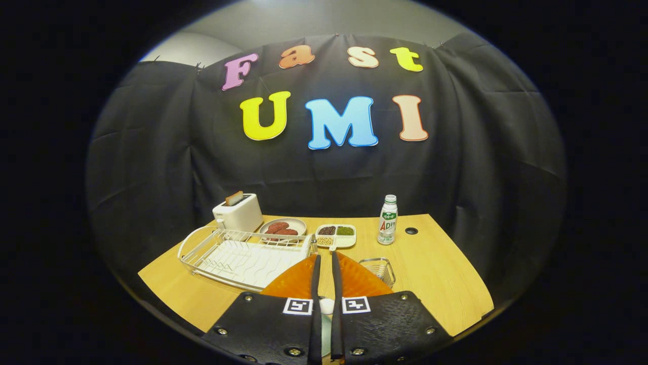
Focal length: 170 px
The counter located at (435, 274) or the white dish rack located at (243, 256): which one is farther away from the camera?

My answer is the white dish rack.

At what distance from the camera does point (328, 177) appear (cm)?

84.6 cm from the camera.

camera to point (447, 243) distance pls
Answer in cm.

It's about 47.3 cm away.

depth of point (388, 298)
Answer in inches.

2.5 in.

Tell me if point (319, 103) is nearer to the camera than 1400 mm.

yes

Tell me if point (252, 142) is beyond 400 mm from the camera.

yes

